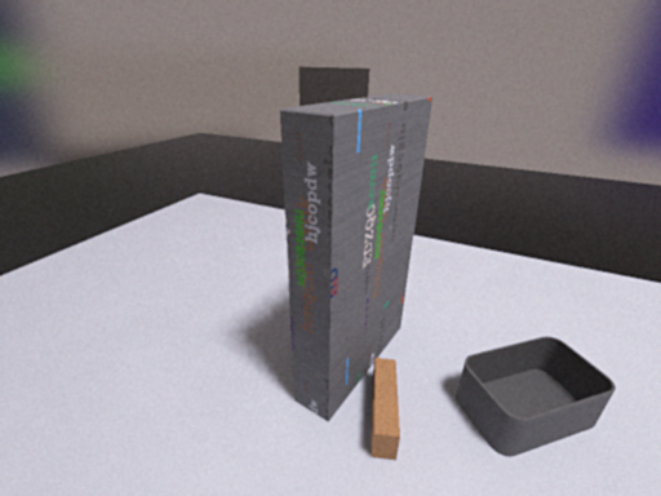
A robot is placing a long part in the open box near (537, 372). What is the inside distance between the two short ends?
8.6 cm
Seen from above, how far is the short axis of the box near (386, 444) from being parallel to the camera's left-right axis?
6°
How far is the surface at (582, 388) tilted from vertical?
0°
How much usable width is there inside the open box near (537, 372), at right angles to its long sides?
5.3 cm
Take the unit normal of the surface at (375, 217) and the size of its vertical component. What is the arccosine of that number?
90°
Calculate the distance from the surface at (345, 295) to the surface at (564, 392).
20.0 cm
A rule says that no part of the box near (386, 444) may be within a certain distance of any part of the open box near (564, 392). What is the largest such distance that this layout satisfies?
4.7 cm
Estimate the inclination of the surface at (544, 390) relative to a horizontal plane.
0°
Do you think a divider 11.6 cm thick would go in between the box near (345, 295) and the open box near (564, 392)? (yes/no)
No
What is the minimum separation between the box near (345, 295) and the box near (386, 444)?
0.7 cm
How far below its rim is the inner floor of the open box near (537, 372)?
3.5 cm
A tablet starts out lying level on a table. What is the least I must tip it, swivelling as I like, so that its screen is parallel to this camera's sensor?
62°
